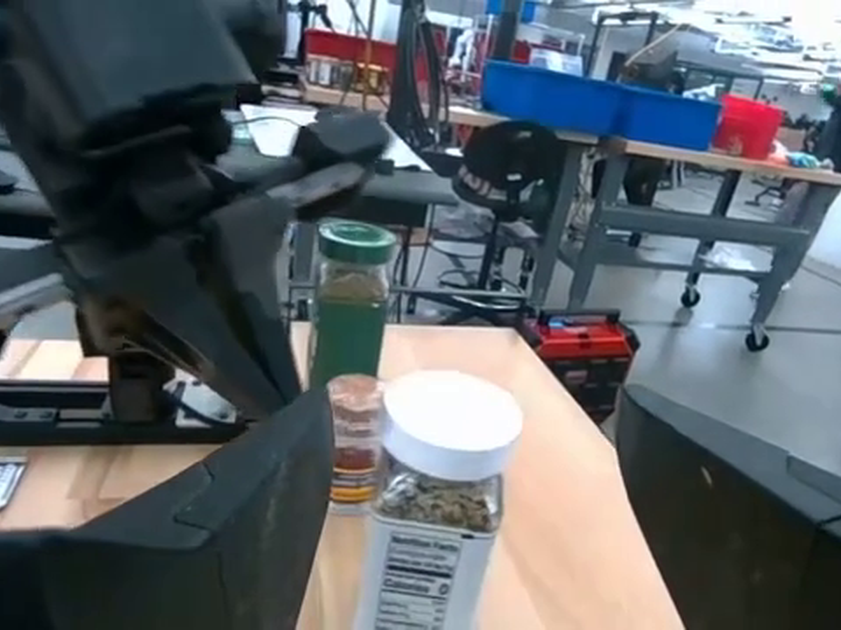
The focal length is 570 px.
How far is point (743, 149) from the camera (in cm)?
264.4
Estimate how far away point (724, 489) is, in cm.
7.4
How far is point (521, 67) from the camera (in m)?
2.254
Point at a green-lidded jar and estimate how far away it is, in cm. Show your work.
Location: (354, 244)
Endpoints: (313, 302), (385, 307)
Apparent size = √((385 − 313)² + (307 − 302)²) = 72 px
True size ≈ 4.2 cm
Depth = focal length × true size ÷ apparent size = 570 × 4.2 ÷ 72 = 33.2 cm
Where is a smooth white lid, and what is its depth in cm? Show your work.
Location: (452, 413)
Endpoints: (384, 426), (521, 426)
Apparent size = 521 − 384 = 137 px
True size ≈ 4.4 cm
Depth = focal length × true size ÷ apparent size = 570 × 4.4 ÷ 137 = 18.3 cm
